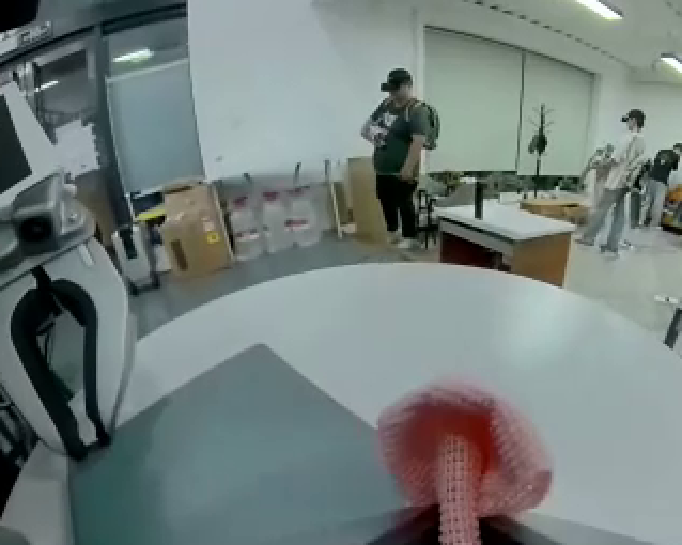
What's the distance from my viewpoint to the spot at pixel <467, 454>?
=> Roughly 85 millimeters from the viewpoint.
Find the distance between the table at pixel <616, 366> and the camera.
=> The depth is 152 millimeters.
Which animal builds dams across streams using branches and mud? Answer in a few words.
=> The beaver
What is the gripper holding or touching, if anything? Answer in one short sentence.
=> It seems to be holding or touching a pink, mesh-textured item.
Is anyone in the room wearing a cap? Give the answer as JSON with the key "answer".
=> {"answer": "yes"}
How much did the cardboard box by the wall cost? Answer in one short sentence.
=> I can't tell the box's price from a photo.
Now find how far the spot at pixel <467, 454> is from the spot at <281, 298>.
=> Estimated: 291 millimeters.
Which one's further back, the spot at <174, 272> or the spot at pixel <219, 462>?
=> Looks like the spot at <174, 272>.
